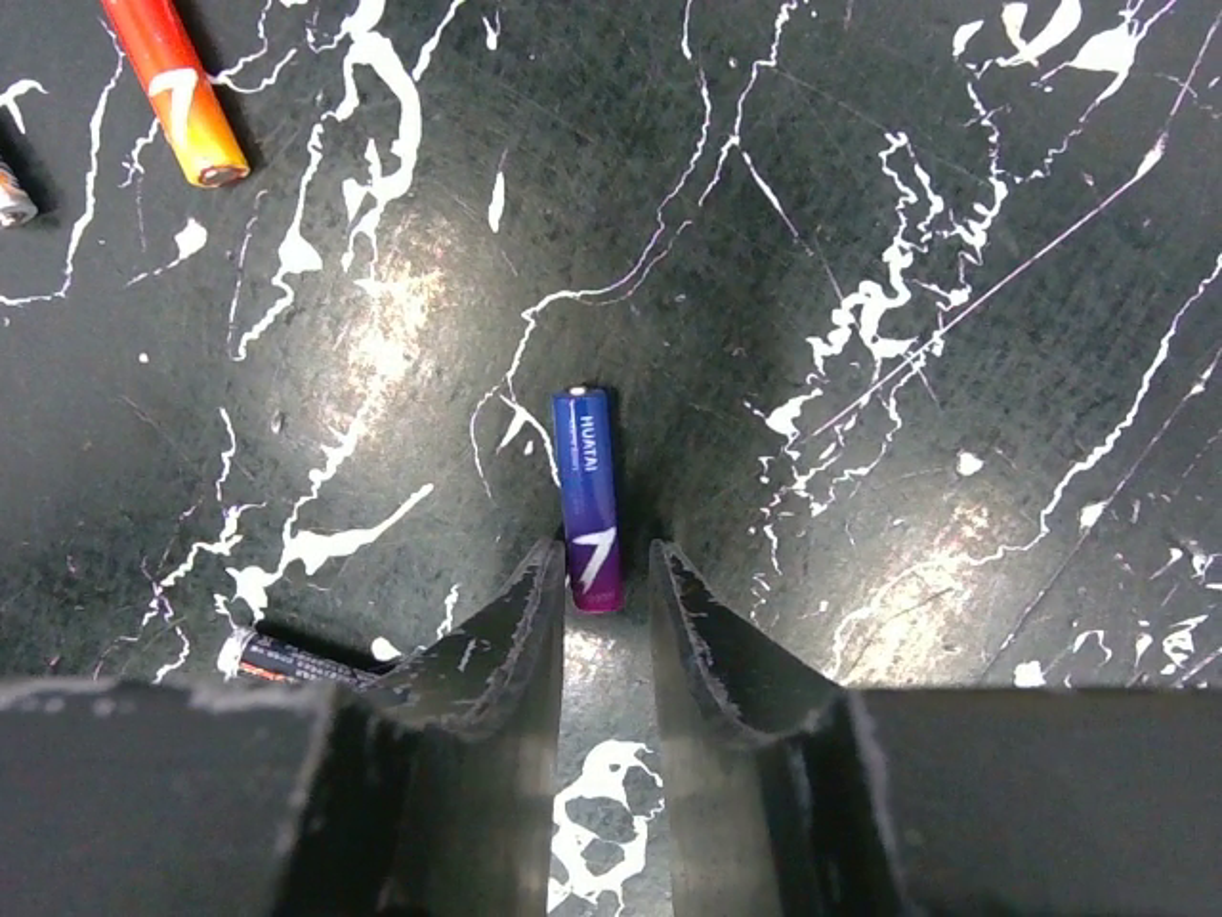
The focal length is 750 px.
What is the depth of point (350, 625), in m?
0.160
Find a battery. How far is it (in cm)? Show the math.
Location: (579, 409)
Edge pixels: (578, 388), (599, 611)
Apparent size = √((599 − 578)² + (611 − 388)²) = 224 px
Physical size ≈ 4.4 cm
Distance = focal length × physical size ÷ apparent size = 750 × 4.4 ÷ 224 = 14.7 cm
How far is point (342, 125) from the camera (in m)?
0.135
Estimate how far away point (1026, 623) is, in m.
0.152
